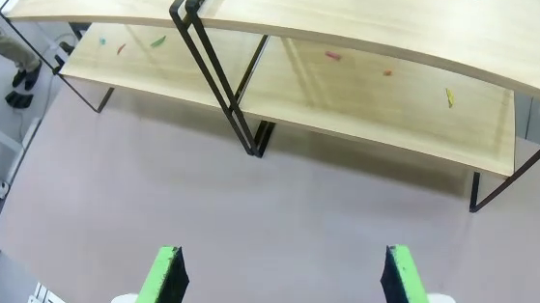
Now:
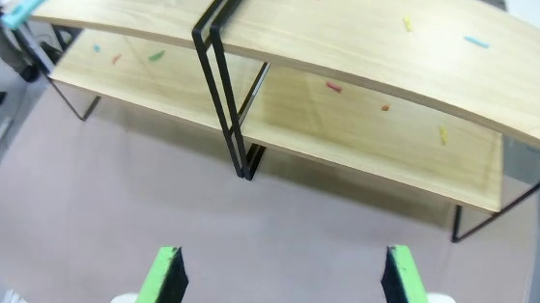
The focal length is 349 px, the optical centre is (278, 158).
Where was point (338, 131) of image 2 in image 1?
[339, 100]
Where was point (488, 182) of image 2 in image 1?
[500, 145]
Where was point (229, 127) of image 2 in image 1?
[228, 104]
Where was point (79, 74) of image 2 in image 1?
[86, 67]
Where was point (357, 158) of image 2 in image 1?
[359, 126]
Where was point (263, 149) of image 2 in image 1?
[272, 125]
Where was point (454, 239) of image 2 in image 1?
[472, 209]
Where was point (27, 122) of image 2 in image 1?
[45, 119]
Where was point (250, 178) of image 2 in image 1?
[260, 155]
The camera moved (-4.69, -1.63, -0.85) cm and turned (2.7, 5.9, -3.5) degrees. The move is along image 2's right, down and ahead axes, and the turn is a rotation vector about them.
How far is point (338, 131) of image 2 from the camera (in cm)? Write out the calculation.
In image 1: (339, 100)
Lens distortion: small
Corrected for the turn = (339, 100) rotated by (-2.7, -5.9, 3.5) degrees = (305, 120)
Shift in x = 305 - 338 = -33 px
Pixels from centre = 305 - 278 = 27 px
Depth = (focal length · move right - pixels from centre · move ahead) / shift = (349 · (-4.69) - 27 · (-0.85)) / (-33) = (-1636.81 - (-22.95)) / (-33) = -1613.86 / (-33) = 48.9 cm
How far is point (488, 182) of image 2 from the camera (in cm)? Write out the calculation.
In image 1: (500, 145)
Lens distortion: too large to triangulate
Depth ≈ 44.6 cm
